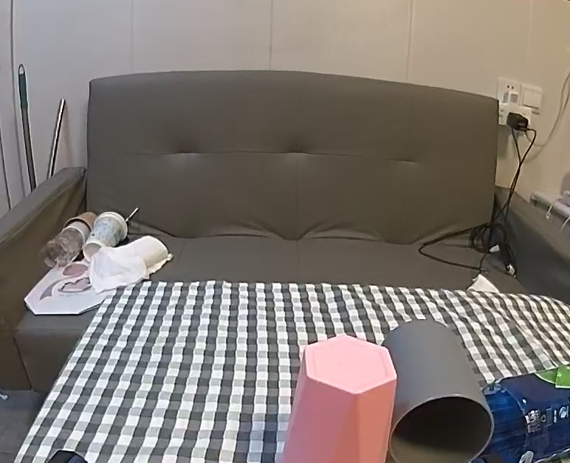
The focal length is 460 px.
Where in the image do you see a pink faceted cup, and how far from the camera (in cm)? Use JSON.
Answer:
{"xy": [340, 426], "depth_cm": 21.4}

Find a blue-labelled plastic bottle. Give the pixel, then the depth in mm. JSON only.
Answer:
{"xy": [551, 416], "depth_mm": 241}

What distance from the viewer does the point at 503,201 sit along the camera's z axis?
121.2 cm

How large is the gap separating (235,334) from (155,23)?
3.605 ft

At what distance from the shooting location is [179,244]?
116.2 centimetres

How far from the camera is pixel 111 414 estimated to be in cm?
30.6

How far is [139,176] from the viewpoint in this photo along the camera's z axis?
120.5 cm

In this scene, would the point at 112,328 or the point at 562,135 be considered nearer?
the point at 112,328

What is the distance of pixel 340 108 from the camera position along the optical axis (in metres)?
1.197

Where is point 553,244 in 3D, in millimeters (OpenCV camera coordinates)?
(648, 1, 969)

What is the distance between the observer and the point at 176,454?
27.1 centimetres

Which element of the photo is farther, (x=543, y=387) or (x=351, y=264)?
(x=351, y=264)

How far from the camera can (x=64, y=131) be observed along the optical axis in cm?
127.6

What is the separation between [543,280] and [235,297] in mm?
857

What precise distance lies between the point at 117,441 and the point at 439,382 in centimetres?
22.5

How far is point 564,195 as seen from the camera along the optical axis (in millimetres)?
1259

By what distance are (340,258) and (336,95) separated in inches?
17.51

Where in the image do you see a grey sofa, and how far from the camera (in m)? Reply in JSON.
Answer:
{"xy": [294, 190], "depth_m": 1.223}

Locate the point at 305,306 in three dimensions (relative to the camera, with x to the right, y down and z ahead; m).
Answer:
(0.021, 0.079, 0.475)

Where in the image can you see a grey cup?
(433, 404)

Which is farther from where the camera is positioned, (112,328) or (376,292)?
(376,292)
